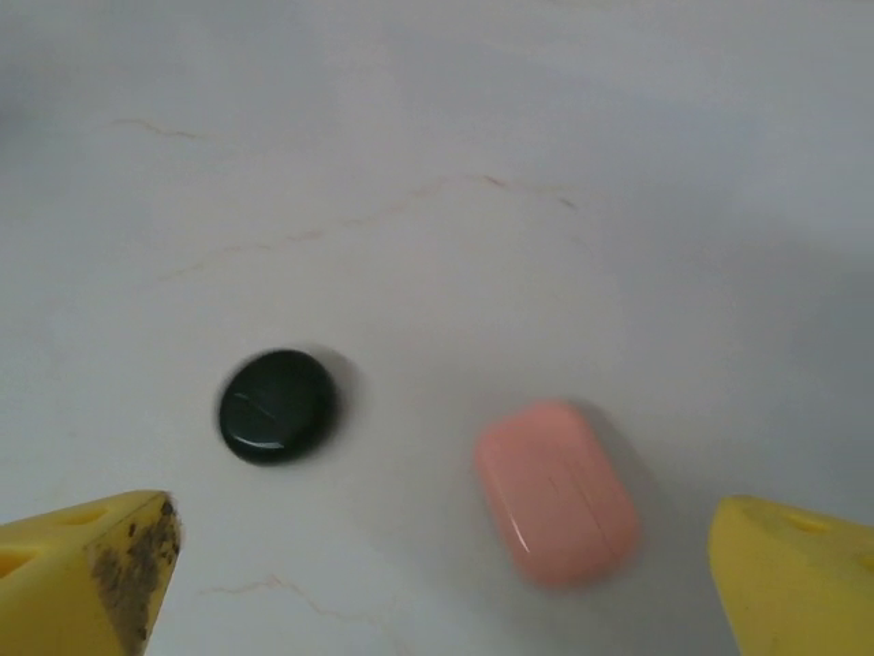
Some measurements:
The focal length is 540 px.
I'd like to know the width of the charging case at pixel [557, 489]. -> 0.043 m
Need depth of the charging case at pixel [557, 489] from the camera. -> 0.177 m
